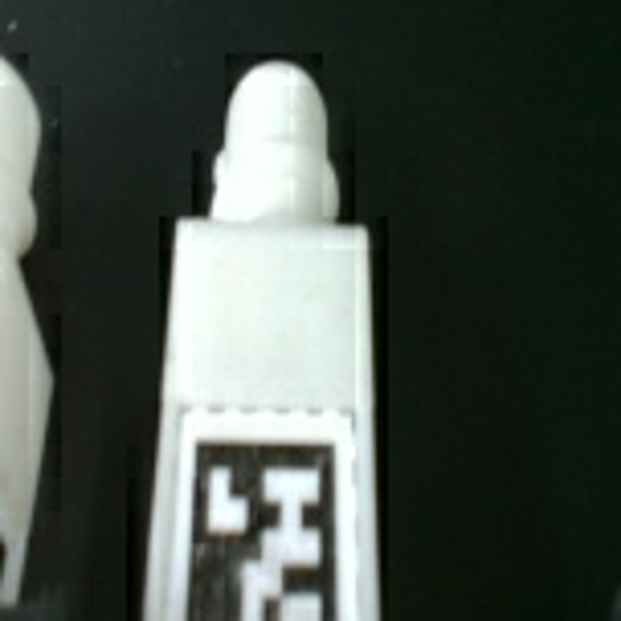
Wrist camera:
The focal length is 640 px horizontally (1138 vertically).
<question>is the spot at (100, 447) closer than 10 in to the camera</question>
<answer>yes</answer>
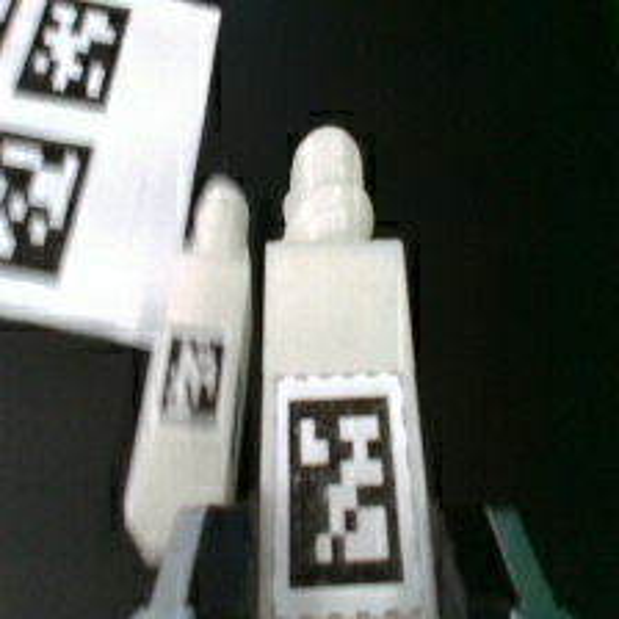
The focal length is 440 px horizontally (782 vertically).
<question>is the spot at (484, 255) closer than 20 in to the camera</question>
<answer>yes</answer>
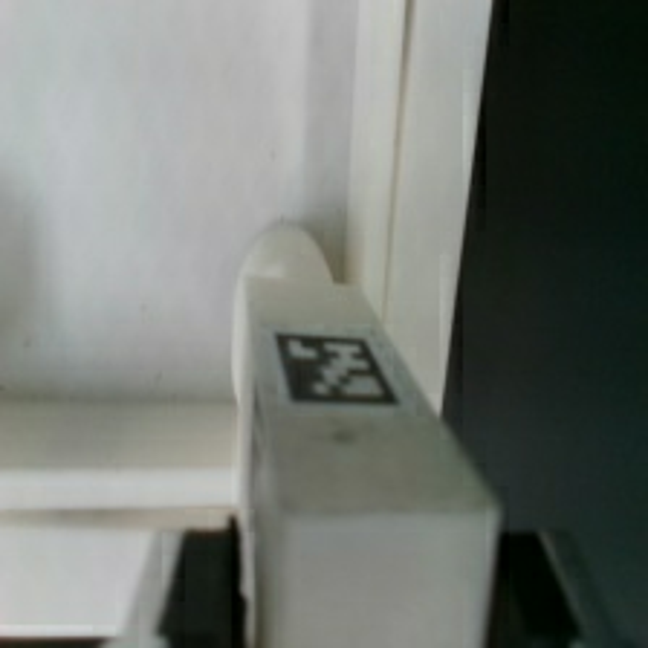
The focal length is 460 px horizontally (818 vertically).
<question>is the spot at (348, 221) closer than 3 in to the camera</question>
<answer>no</answer>
